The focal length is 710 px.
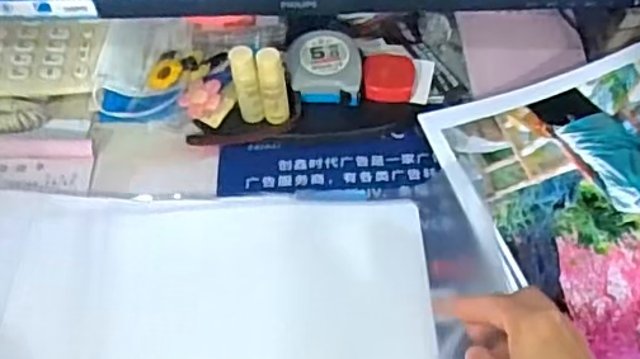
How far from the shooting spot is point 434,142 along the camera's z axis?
59.8 cm

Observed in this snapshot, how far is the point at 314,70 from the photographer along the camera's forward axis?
2.051ft

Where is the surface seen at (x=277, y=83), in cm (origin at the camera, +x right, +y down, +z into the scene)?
(-3.5, -8.0, 59.5)

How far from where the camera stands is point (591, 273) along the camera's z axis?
1.622 feet

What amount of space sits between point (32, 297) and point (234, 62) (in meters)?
0.235

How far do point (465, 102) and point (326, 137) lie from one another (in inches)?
5.19

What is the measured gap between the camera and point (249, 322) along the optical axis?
51.4 centimetres

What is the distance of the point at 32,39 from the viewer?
2.267 ft

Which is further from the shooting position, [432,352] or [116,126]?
[116,126]

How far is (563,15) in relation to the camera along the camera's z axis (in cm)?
71.5

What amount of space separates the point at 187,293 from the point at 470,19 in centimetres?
39.5

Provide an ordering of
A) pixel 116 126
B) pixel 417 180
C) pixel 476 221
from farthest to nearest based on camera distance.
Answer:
pixel 116 126, pixel 417 180, pixel 476 221

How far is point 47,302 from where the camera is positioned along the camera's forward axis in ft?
1.723

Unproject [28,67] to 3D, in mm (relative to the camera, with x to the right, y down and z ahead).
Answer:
(-269, -104, 682)

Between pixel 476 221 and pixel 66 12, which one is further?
pixel 66 12

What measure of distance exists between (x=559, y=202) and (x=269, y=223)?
8.91 inches

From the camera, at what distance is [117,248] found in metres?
0.550

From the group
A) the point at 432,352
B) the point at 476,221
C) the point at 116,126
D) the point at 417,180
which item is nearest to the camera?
the point at 432,352

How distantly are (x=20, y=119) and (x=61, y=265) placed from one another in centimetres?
18.3

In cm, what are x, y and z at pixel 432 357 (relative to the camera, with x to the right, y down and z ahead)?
(7.7, 12.1, 47.9)

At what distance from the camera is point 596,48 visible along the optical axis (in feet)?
2.223

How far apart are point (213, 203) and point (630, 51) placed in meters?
0.395

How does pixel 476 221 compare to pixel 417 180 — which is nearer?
pixel 476 221
